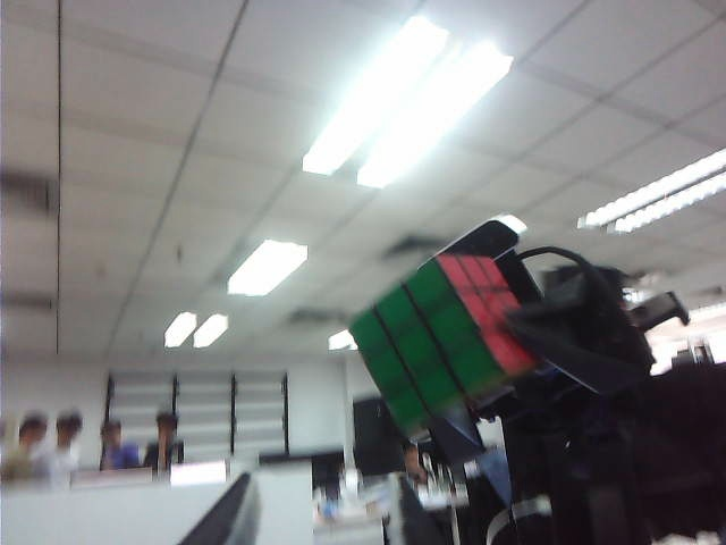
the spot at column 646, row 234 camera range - 4.64 metres
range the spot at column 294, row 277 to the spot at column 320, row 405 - 2.00 metres
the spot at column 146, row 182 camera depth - 3.22 metres
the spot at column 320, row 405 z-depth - 6.27 metres
